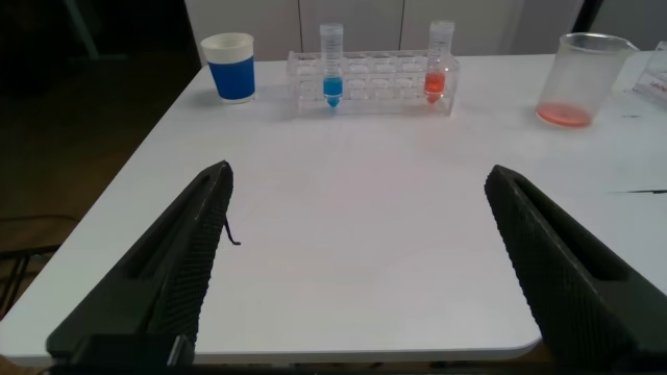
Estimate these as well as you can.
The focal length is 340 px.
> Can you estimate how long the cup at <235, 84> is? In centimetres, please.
10.6 centimetres
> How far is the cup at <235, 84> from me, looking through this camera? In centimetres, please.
51.8 centimetres
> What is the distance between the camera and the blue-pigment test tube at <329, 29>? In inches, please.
17.5 inches
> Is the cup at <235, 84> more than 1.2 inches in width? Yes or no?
yes
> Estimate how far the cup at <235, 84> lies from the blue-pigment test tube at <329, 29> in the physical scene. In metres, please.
0.171 metres
